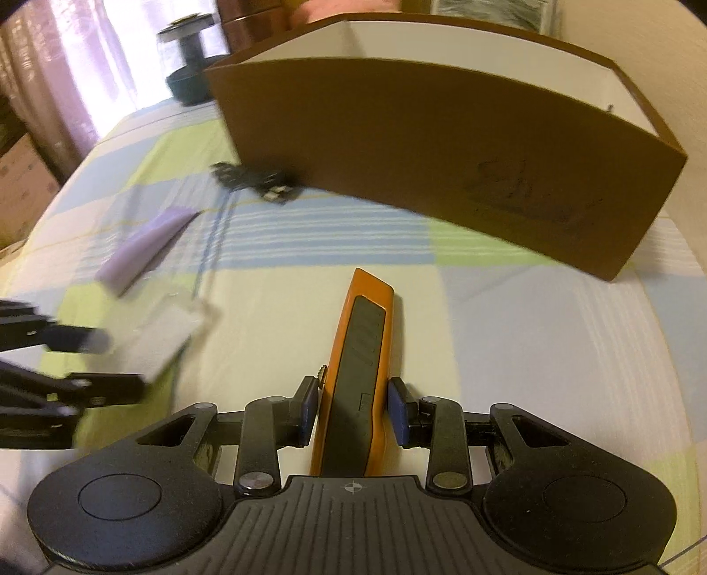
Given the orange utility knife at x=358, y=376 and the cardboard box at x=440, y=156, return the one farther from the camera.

The cardboard box

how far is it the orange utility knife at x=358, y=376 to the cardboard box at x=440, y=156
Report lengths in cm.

14.2cm

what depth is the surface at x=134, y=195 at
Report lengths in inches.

12.2in

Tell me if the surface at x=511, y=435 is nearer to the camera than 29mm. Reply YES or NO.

NO

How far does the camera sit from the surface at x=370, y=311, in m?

0.167m

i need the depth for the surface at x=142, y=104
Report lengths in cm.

114.0cm

